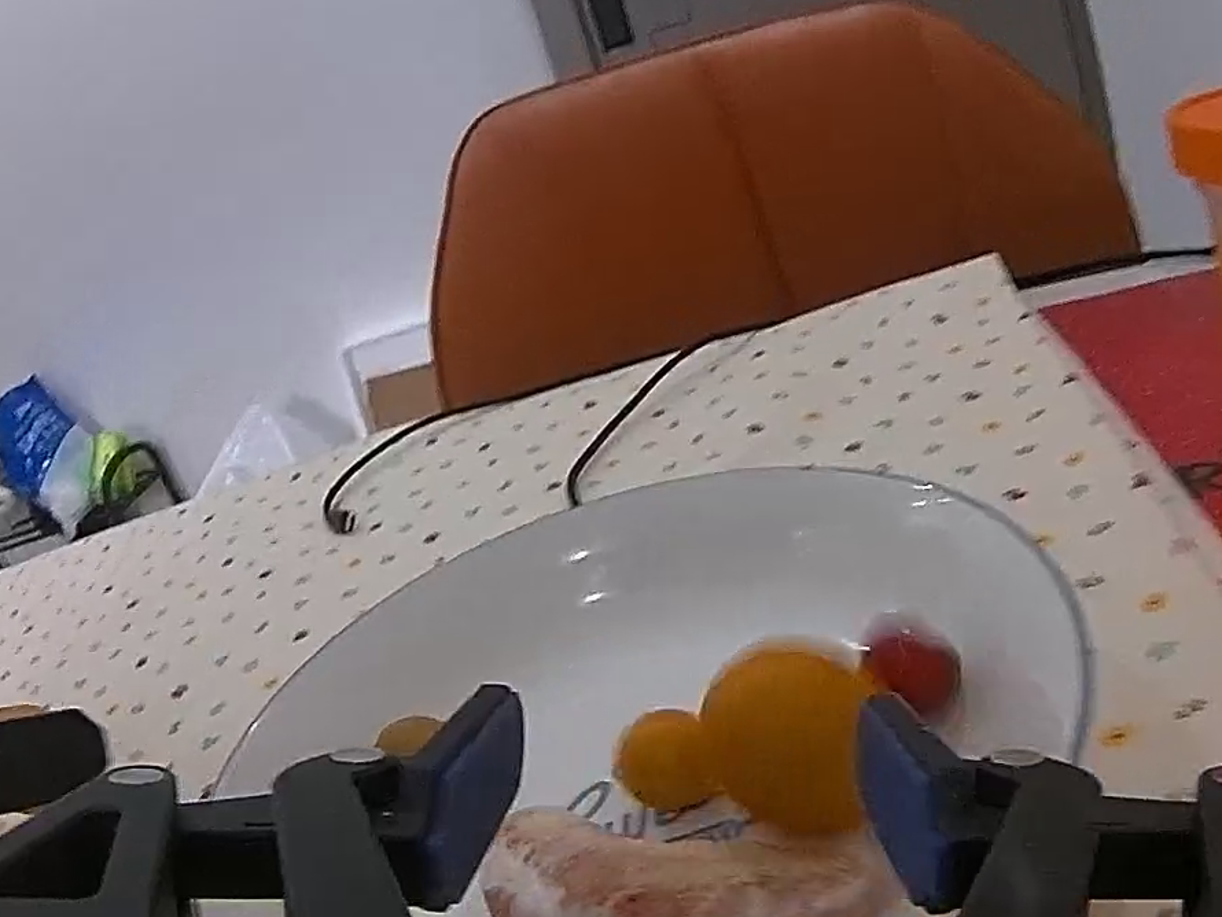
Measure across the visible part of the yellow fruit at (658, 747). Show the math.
Physical size ≈ 2.3 cm
Edge pixels: (650, 713), (674, 810)
Apparent size = √((674 − 650)² + (810 − 713)²) = 100 px
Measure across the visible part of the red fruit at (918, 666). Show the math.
Physical size ≈ 2.4 cm
Edge pixels: (872, 629), (955, 697)
Apparent size = √((955 − 872)² + (697 − 629)²) = 107 px
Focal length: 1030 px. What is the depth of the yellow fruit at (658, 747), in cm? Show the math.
Depth = focal length × physical size / apparent size = 1030 × 2.3 / 100 = 23.7 cm
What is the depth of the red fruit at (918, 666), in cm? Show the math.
Depth = focal length × physical size / apparent size = 1030 × 2.4 / 107 = 23.1 cm
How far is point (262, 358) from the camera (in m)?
1.810
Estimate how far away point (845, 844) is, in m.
0.197
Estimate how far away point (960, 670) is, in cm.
22.4
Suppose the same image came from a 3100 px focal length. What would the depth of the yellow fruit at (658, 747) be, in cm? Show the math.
Depth = focal length × physical size / apparent size = 3100 × 2.3 / 100 = 71.3 cm
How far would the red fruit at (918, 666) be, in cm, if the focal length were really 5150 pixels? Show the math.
Depth = focal length × physical size / apparent size = 5150 × 2.4 / 107 = 115.5 cm
